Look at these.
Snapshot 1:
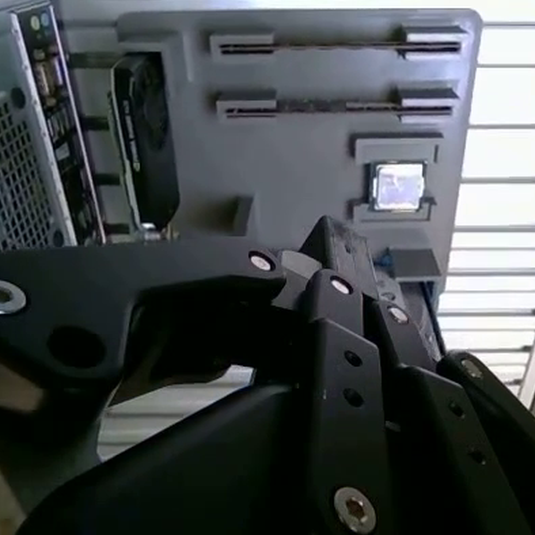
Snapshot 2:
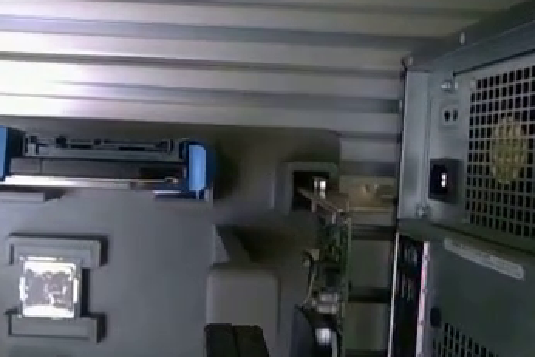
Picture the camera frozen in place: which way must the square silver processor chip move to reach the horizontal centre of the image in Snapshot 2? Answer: right
